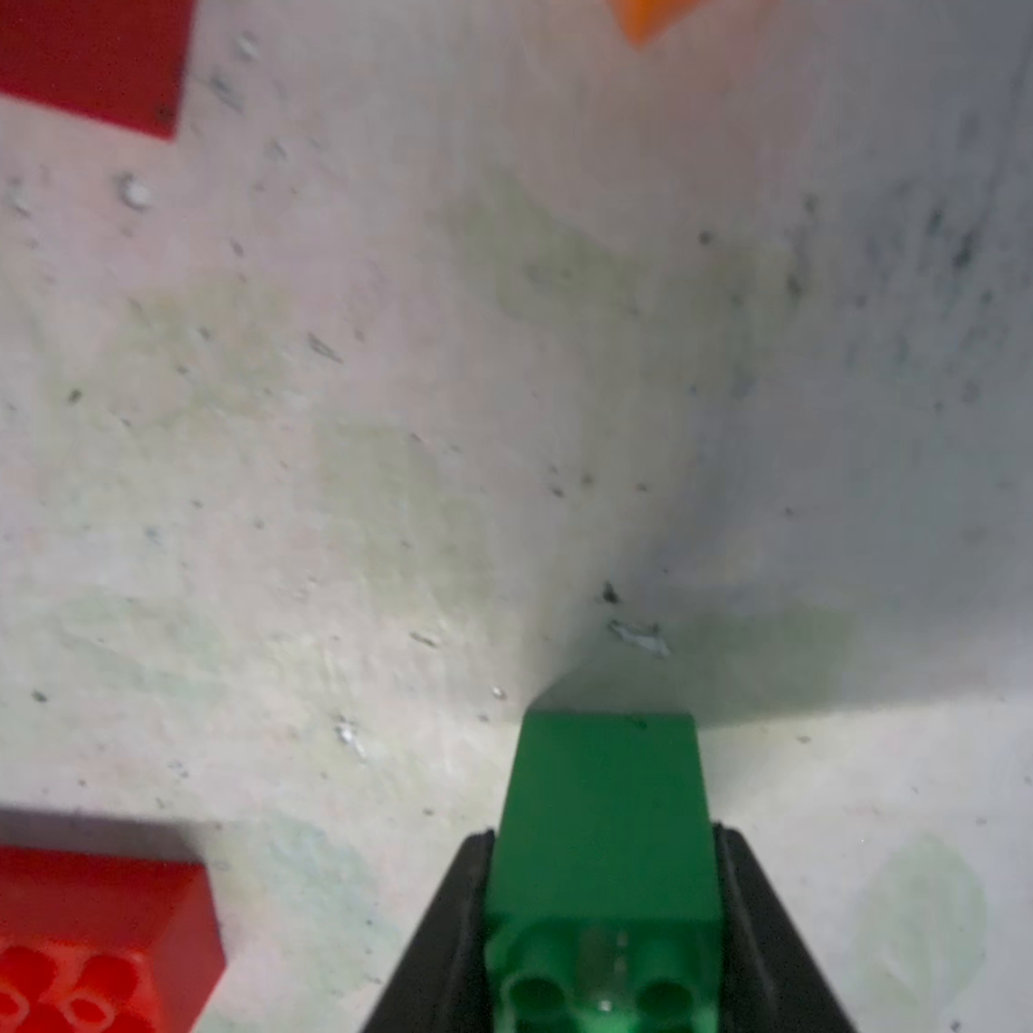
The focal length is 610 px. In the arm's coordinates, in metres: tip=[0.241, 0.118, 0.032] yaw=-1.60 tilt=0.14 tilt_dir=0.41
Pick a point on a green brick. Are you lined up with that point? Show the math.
Green brick: pixel (602, 891)
Going straight down, the gripper lands at: (593, 858)
Offset right in the image ≈ 0.003 m
Offset up in the image ≈ 0.011 m, after correcting for the viewing angle (in raw pixels, the point is below the landing spot)
Image right, in the arm's axes = (cos(yaw), sin(yaw)) = (cos(-1.60), sin(-1.60)) = (-0.029, -1.000)
Image up, in the arm's axes = (-sin(yaw), cos(yaw)) = (1.000, -0.029)
Move = offset right × image right + offset up × image up = 0.003 × (-0.029, -1.000) + 0.011 × (1.000, -0.029) = (0.011, -0.003) m
Target = tip + move = (0.241, 0.118) + (0.011, -0.003) = (0.252, 0.115) m
Distance to move = √(0.011² + (-0.003)²) = 0.011 m
Lined up (within 0.02 m)? 0.011 < 0.02, so yes
